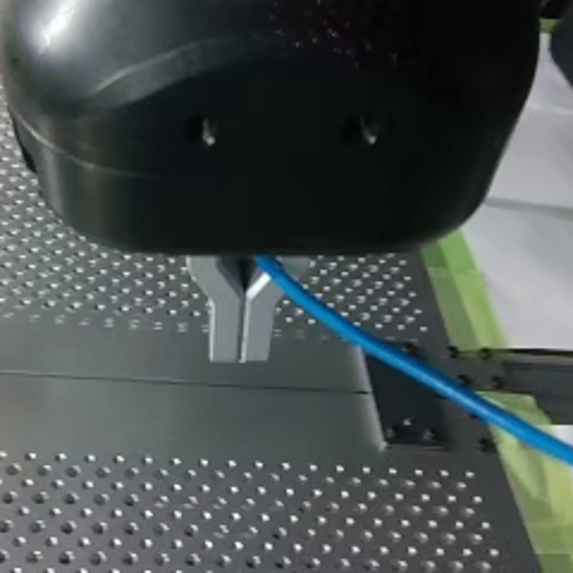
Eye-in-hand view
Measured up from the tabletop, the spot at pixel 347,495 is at 0.0 inches.
